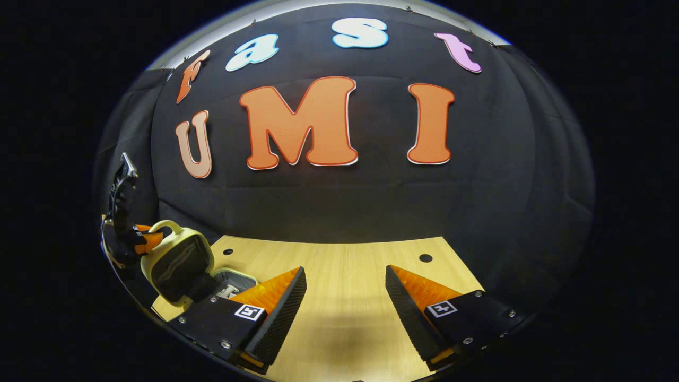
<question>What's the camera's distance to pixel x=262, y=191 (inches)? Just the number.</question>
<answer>22.6</answer>
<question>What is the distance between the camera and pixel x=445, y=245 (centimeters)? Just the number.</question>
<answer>60.6</answer>
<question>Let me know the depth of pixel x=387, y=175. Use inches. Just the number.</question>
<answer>20.8</answer>
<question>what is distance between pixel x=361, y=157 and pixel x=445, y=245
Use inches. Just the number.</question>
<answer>21.6</answer>
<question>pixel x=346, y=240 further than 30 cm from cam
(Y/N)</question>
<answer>Y</answer>
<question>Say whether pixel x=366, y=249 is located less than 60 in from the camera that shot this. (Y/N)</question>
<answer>Y</answer>
